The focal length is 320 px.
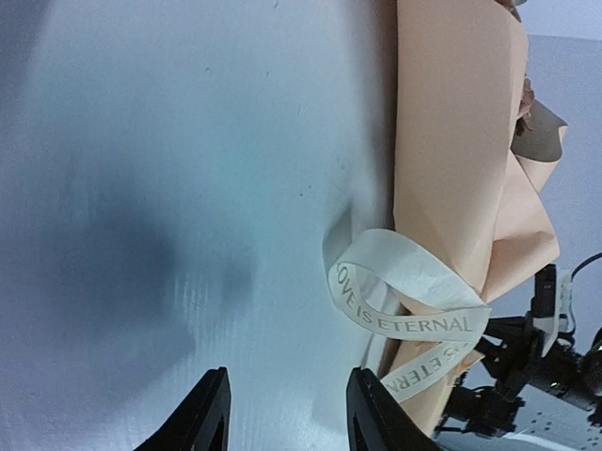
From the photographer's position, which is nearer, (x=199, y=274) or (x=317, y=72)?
(x=199, y=274)

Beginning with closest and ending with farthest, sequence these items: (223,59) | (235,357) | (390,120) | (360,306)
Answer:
1. (223,59)
2. (235,357)
3. (360,306)
4. (390,120)

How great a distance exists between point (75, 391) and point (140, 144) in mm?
78

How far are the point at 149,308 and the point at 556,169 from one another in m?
0.745

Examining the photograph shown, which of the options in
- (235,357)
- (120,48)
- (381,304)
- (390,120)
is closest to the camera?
(120,48)

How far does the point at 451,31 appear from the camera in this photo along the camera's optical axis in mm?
112

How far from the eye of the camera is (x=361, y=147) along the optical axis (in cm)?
15.7

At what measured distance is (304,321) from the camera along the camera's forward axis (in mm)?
147

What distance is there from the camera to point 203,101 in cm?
9.2

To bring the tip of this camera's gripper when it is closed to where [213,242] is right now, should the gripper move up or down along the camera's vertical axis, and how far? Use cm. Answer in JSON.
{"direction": "up", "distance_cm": 4.4}

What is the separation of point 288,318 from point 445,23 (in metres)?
0.150

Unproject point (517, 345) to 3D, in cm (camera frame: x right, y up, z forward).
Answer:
(24.3, -13.6, 26.9)

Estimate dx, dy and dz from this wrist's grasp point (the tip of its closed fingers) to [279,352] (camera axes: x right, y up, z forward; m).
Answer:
(-0.006, -0.009, 0.044)

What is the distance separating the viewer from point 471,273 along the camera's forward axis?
0.503 ft

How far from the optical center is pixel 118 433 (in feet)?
0.275

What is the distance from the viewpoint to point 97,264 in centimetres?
7.7

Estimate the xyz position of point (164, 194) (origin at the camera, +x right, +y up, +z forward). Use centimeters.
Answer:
(-3.8, 0.7, 8.9)

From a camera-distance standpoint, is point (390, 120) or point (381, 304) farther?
point (381, 304)

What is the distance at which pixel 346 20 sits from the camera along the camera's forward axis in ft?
0.435

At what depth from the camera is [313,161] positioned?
0.132m

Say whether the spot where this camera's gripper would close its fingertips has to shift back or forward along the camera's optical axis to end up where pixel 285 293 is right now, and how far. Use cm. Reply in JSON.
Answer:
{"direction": "forward", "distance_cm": 4.0}

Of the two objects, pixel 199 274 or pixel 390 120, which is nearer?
pixel 199 274

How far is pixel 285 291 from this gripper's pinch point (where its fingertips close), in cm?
4.5

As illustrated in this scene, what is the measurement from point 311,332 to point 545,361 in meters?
0.288

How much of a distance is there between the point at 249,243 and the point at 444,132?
0.101m

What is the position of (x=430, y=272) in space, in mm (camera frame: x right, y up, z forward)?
(65, -25, 142)

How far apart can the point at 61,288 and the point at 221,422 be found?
2.37 inches
